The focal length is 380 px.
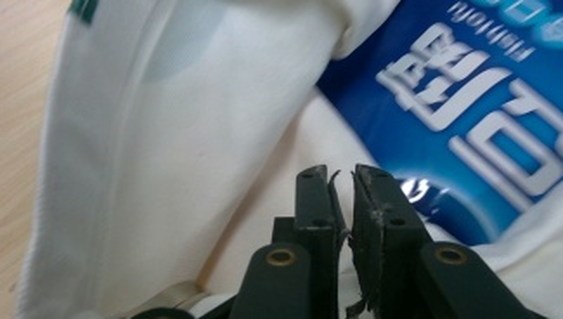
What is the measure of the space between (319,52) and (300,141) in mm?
33

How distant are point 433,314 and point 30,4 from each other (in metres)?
0.333

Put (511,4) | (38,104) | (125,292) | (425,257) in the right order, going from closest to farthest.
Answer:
(425,257) → (125,292) → (511,4) → (38,104)

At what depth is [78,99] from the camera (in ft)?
0.380

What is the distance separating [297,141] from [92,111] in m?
0.067

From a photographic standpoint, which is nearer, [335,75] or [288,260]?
[288,260]

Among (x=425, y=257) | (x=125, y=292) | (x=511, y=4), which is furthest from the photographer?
(x=511, y=4)

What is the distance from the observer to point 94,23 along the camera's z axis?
0.117m

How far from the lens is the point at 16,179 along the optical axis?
23.0 cm

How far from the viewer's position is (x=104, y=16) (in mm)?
120

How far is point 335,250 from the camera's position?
76 mm

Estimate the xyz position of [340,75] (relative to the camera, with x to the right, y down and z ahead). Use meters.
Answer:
(0.025, -0.036, 0.160)

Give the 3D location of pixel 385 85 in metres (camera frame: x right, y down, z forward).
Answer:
(0.043, -0.030, 0.152)

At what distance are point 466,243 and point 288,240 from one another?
8.2 centimetres

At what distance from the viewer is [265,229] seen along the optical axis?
0.437ft

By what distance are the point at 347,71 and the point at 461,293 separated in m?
0.119

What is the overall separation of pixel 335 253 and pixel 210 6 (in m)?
0.112

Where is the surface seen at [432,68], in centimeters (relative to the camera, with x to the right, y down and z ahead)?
(6.0, -3.6, 14.7)

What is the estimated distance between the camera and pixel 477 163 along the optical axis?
0.438 feet

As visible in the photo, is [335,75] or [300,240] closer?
[300,240]

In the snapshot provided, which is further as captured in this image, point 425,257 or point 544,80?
point 544,80

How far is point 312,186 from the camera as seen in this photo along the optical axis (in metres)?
0.095

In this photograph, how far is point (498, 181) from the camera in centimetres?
13.0
